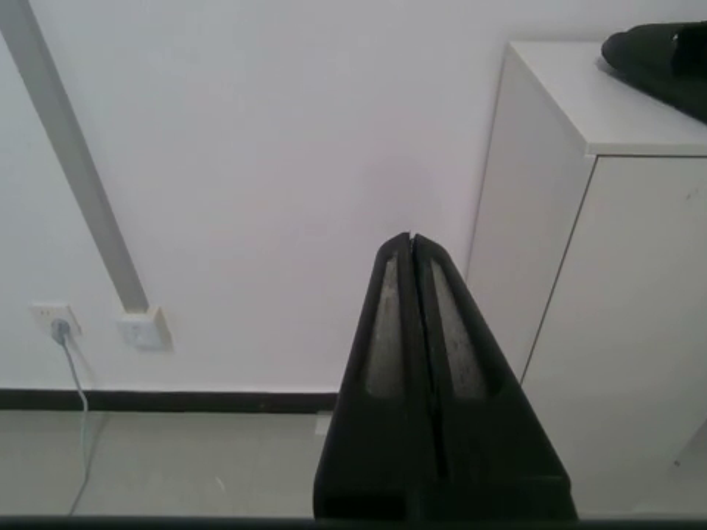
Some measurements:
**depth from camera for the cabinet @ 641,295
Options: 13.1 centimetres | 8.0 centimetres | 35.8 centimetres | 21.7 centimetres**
35.8 centimetres

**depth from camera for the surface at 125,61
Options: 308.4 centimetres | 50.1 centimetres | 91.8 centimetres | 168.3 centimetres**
50.1 centimetres

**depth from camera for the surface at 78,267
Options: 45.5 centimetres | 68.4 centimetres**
68.4 centimetres

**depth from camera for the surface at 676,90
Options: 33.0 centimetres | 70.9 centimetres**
33.0 centimetres

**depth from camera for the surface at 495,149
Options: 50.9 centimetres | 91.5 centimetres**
50.9 centimetres

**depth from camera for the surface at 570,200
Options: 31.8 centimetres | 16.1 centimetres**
31.8 centimetres

